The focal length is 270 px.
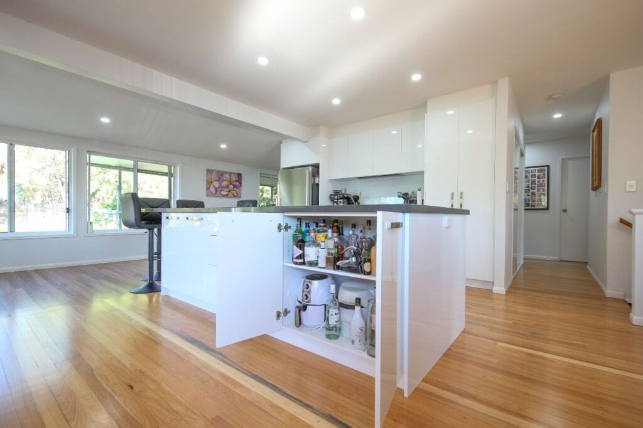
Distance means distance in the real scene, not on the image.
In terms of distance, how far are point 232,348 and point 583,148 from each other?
6.52 meters

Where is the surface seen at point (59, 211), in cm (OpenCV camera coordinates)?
(-434, -5, 447)

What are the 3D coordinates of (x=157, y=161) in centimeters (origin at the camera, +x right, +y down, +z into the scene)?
(-331, -106, 546)

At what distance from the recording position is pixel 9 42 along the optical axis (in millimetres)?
2070

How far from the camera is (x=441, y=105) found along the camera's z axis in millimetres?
3402

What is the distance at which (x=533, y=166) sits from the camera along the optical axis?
537 centimetres

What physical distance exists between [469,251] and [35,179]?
6419 mm

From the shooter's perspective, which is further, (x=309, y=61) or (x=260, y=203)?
(x=260, y=203)

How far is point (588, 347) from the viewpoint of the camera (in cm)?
168

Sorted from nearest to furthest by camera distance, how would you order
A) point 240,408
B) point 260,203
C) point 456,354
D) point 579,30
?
point 240,408
point 456,354
point 579,30
point 260,203

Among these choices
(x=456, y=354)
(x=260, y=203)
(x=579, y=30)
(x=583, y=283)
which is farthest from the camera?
(x=260, y=203)

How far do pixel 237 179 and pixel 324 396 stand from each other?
621 centimetres

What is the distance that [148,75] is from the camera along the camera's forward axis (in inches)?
112

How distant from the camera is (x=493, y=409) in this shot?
1138mm

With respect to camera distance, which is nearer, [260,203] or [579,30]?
[579,30]

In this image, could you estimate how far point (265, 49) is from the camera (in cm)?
249

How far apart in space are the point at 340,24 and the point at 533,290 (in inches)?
132

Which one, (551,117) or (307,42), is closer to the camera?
(307,42)

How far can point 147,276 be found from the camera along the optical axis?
12.0 feet

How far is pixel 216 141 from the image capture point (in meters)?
5.25

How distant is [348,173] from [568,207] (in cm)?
429

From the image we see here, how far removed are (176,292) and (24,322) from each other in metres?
1.02

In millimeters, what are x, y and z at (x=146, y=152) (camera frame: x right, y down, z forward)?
(-3438, -1204, 5312)
